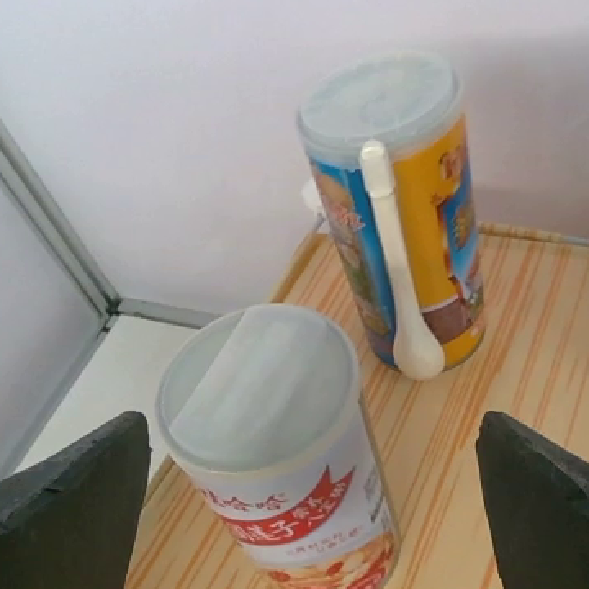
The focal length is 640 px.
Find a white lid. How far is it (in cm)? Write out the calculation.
Pixel: (398, 98)
Edge pixels: (301, 131), (457, 79)
Apparent span = √((457 - 301)² + (131 - 79)²) = 164 px
Real span ≈ 6.1 cm
Depth = focal length × real span / apparent span = 640 × 6.1 / 164 = 23.8 cm
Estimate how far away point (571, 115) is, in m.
0.435
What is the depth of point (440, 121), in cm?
23.1
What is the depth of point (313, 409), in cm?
18.6
